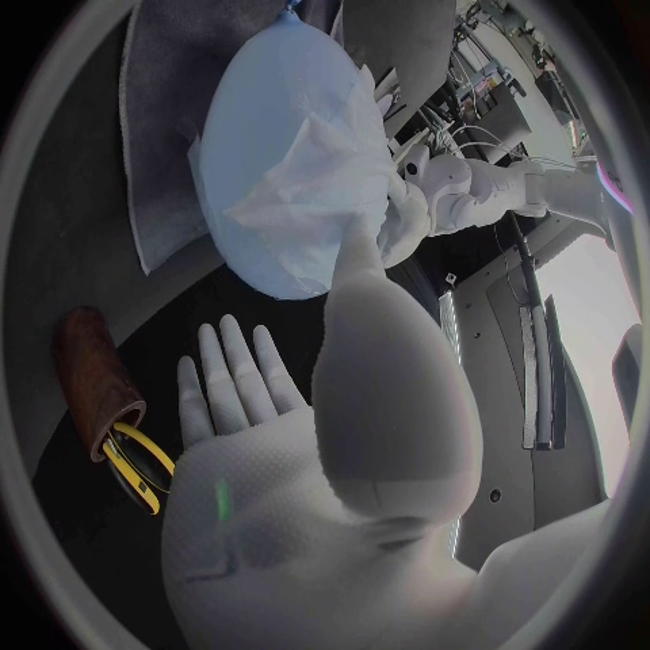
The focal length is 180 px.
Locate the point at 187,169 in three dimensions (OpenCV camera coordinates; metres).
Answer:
(-0.138, -0.129, 0.133)

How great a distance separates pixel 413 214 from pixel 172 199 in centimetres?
29.8

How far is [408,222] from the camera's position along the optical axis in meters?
0.231

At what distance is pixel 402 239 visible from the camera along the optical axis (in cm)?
24.9

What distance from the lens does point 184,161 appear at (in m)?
0.125

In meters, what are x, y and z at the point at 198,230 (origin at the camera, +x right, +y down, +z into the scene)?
(-0.164, -0.100, 0.201)

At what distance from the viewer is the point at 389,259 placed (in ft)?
0.861

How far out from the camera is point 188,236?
0.629 feet

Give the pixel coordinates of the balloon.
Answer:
[236,152]

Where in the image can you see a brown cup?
(91, 370)

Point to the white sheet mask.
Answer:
[314, 175]

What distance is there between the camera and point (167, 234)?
160mm

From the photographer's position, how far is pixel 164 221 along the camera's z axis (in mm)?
146

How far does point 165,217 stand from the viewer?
0.475 feet
